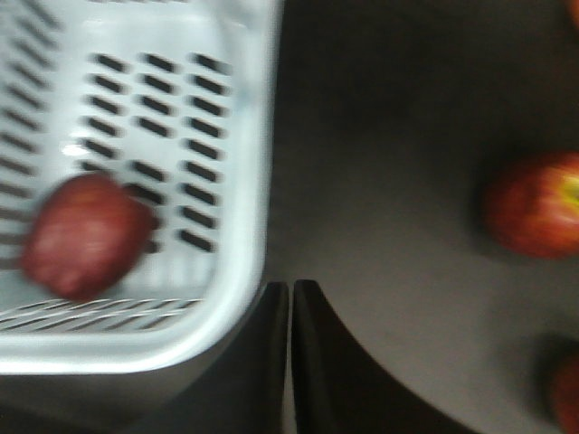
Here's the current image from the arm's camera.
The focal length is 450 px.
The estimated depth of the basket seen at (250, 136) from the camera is 9 in.
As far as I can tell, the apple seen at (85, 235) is 11 in from the camera.
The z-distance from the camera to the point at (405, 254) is 14 in.
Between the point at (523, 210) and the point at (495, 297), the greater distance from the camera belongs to the point at (495, 297).
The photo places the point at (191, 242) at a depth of 14 in.
